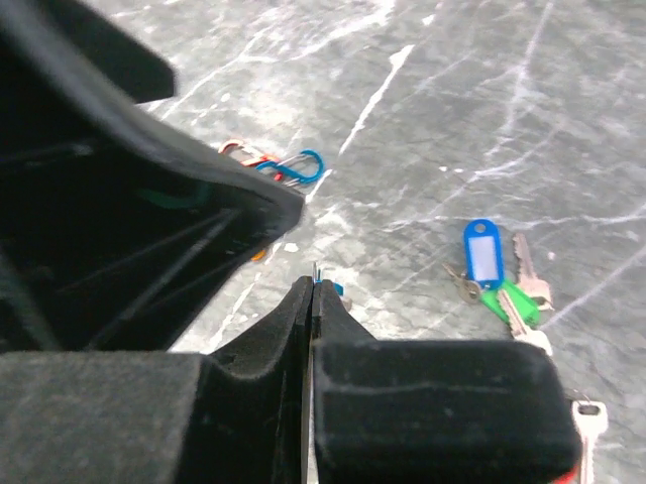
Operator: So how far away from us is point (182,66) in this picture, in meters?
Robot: 0.313
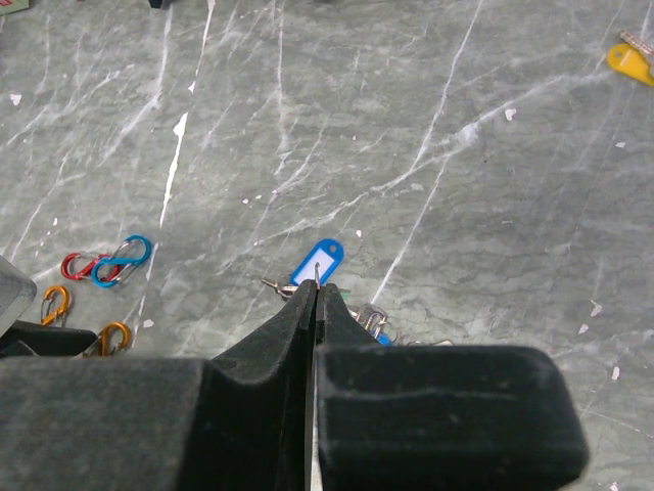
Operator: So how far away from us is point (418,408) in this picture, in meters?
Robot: 0.039
